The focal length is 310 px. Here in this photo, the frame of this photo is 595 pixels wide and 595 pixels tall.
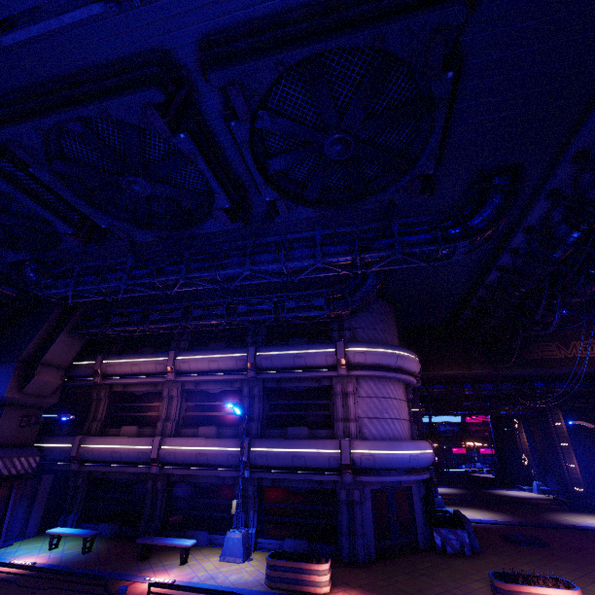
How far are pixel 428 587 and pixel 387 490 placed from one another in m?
4.16

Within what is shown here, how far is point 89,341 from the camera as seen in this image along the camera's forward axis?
21356 millimetres

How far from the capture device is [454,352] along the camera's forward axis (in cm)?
2296

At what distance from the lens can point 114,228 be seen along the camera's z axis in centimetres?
1097

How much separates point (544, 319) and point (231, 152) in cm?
1727

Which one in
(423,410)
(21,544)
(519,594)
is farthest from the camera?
(423,410)

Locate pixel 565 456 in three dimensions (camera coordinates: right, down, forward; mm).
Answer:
(23664, 14071, 27624)

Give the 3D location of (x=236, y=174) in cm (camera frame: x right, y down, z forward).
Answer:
(-202, -408, 1036)

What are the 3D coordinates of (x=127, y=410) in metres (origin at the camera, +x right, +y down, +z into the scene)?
(-10.29, 6.88, 18.64)

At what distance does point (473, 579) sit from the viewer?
11479 millimetres

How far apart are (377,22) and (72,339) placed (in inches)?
794

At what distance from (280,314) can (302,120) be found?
8.75 m

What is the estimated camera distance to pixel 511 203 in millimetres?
9473

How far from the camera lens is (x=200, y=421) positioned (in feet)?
56.9

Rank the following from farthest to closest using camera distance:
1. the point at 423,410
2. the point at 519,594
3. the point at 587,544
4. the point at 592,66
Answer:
the point at 423,410 > the point at 587,544 > the point at 519,594 > the point at 592,66

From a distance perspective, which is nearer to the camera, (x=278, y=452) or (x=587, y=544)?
(x=278, y=452)

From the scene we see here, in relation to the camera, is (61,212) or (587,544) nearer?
(61,212)

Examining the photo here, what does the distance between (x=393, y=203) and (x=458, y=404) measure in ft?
74.0

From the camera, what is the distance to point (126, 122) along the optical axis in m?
7.36

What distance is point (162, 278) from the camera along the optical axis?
37.4 feet

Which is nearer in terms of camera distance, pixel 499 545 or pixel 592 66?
pixel 592 66

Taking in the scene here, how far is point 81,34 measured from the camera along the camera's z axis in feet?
22.3

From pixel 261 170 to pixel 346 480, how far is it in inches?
510
